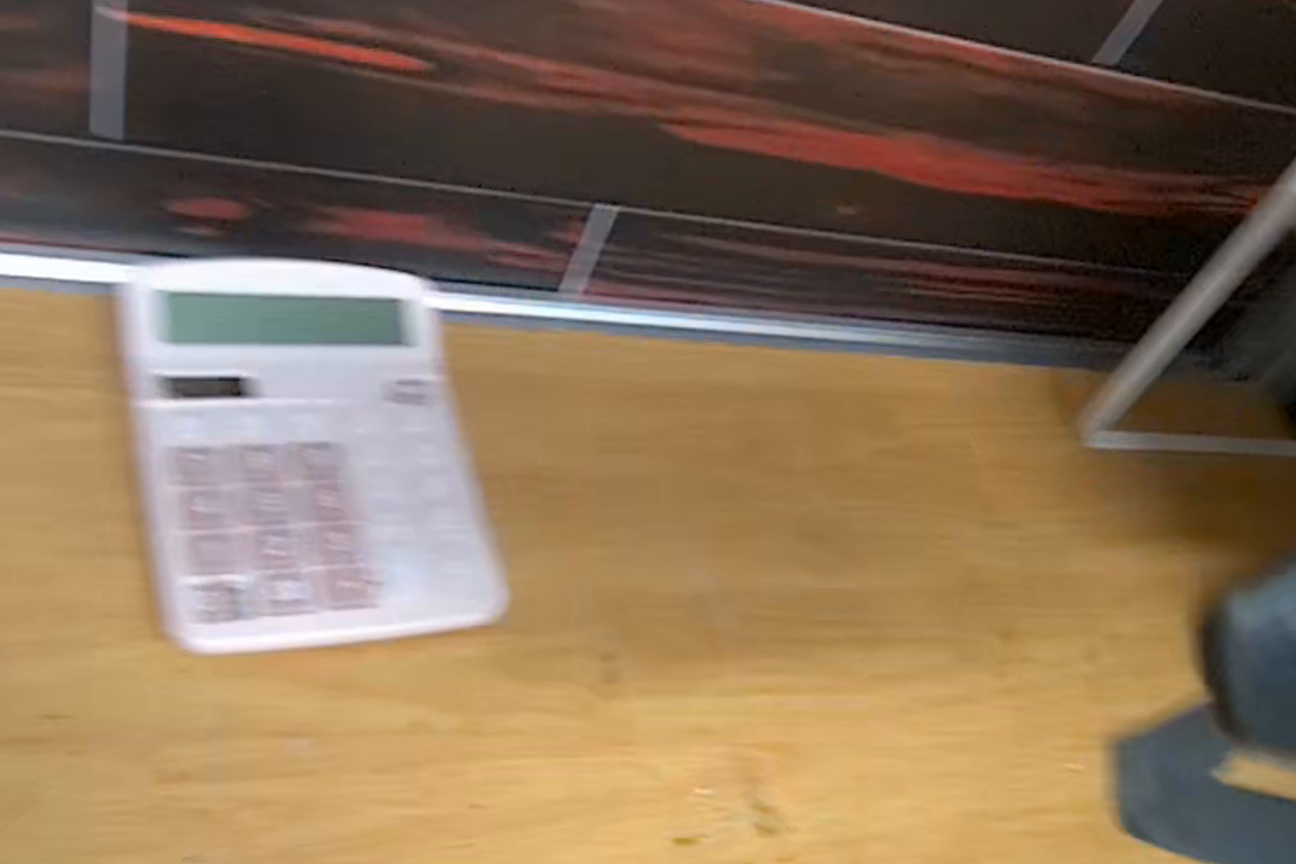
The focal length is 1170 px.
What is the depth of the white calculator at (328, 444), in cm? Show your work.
Physical size ≈ 11.9 cm
Edge pixels: (140, 471), (457, 426)
Size in pixels = √((457 − 140)² + (471 − 426)²) = 320 px
Distance from the camera = focal length × physical size / size in pixels = 1170 × 11.9 / 320 = 43.5 cm
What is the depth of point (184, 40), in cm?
45.7
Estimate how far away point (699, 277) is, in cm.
63.1
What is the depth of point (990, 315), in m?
0.721
